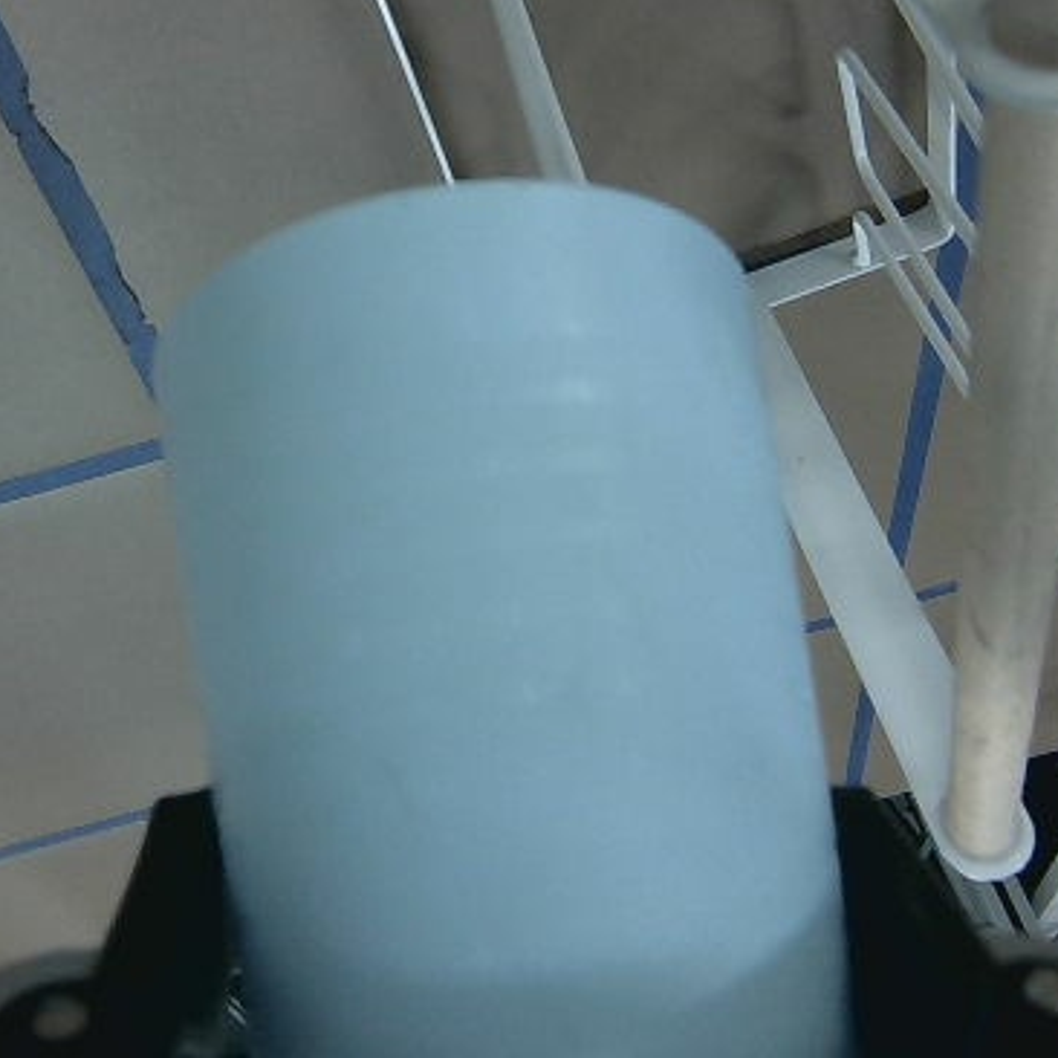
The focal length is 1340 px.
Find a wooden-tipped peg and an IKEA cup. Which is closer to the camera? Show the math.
Wooden-tipped peg: at (1033, 336), depth: about 14.8 cm
IKEA cup: at (495, 622), depth: about 12.0 cm
Comparison: 12.0 < 14.8
Closer: IKEA cup
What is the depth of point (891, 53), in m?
0.346
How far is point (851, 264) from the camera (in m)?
0.394
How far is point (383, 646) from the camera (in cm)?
12.1
